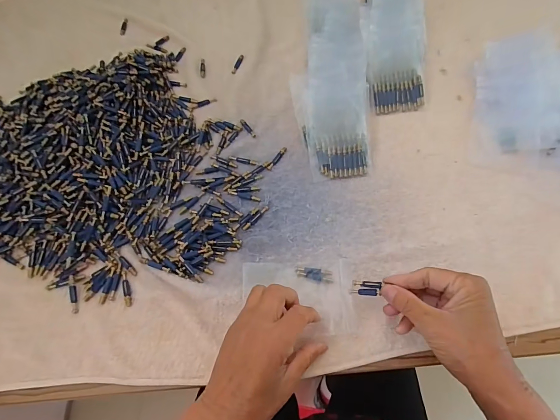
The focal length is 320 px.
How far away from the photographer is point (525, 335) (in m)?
0.303

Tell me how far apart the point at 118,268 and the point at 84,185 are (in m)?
0.118

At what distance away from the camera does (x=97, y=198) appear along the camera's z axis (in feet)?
1.299

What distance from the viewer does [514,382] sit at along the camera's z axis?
22.6 cm

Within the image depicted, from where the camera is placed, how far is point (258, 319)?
27.3 centimetres

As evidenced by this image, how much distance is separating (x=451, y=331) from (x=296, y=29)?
1.631 feet

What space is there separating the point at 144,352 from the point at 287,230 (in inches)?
7.60

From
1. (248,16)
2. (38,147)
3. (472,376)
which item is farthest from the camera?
(248,16)

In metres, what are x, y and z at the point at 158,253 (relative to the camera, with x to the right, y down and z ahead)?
(-0.136, 0.049, 0.364)

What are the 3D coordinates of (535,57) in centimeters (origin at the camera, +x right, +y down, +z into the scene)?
(35.2, -20.9, 43.8)

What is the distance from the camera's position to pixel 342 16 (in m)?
0.476

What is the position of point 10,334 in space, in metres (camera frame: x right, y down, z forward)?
(-0.276, 0.128, 0.335)

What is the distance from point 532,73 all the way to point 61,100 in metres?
0.648

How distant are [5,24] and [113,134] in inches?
13.96

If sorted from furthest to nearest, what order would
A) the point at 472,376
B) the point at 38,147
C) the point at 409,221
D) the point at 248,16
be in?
the point at 248,16, the point at 38,147, the point at 409,221, the point at 472,376

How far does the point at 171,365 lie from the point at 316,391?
73.4cm

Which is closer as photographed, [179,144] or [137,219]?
[137,219]

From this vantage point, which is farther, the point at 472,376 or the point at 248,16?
the point at 248,16

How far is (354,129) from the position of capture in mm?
421

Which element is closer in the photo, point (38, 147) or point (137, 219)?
point (137, 219)

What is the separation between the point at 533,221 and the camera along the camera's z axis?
356 mm

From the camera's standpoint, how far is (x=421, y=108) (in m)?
0.450

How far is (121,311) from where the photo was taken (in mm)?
342
